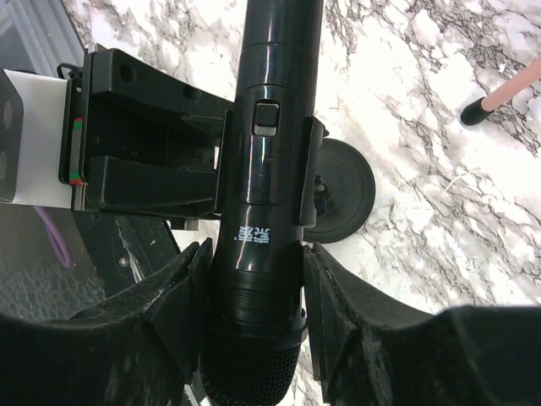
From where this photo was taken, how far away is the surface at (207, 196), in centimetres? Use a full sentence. In this image, the depth of the surface at (207, 196) is roughly 17.1 centimetres.
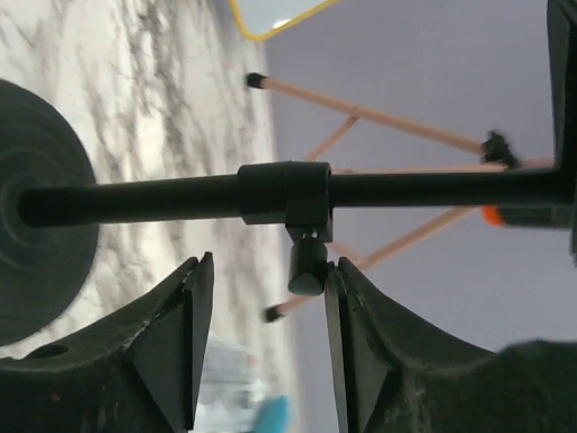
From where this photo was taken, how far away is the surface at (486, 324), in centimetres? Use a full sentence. In this image, the depth of the surface at (486, 324) is roughly 65.8 centimetres.
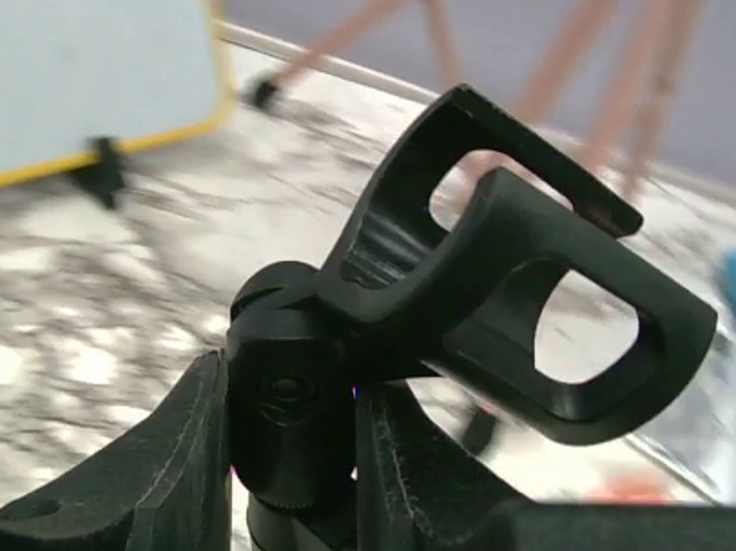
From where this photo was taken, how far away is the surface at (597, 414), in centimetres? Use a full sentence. In this image, the depth of the surface at (597, 414) is roughly 10.8 centimetres.
